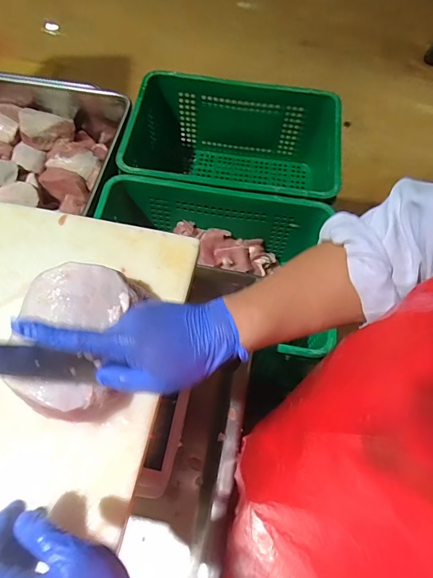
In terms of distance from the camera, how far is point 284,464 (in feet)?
1.067

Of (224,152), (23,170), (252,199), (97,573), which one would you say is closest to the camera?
(97,573)

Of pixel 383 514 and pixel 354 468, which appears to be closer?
pixel 383 514

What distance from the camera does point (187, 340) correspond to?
339 millimetres

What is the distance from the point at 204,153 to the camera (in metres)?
1.254

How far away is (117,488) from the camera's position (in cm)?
37.8

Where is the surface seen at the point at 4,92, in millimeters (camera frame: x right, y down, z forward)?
(-626, -579, 1156)

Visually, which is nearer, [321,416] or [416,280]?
[321,416]

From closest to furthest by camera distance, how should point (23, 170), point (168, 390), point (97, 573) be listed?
1. point (97, 573)
2. point (168, 390)
3. point (23, 170)

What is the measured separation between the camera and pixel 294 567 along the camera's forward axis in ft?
0.919

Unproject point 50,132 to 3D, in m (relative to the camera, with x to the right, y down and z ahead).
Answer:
(-0.481, -0.455, 1.136)

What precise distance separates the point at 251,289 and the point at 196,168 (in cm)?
98.9

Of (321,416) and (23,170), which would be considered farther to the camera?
(23,170)

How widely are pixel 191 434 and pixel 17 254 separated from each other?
14.26 inches

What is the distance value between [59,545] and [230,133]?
44.49 inches

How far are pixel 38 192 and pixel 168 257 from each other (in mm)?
759

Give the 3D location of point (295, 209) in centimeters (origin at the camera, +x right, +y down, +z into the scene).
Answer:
(18.1, -18.2, 89.1)

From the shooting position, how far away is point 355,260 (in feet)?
1.166

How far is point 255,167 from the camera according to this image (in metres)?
1.267

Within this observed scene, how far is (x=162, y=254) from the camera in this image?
49.7 cm

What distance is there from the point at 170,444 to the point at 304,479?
0.275 meters

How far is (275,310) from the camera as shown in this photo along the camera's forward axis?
0.352 meters

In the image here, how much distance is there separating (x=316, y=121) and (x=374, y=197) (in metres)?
1.413
